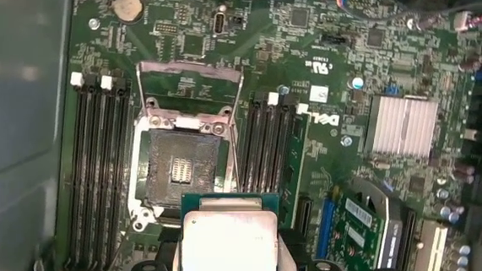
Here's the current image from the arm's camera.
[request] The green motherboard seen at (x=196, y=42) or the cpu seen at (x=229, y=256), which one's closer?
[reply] cpu
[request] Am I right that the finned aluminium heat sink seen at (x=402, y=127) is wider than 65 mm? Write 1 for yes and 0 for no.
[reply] 0
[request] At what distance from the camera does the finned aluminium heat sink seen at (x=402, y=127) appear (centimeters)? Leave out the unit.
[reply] 24
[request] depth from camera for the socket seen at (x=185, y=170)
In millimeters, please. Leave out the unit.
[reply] 249
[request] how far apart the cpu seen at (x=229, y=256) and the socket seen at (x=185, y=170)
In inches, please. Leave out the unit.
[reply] 4
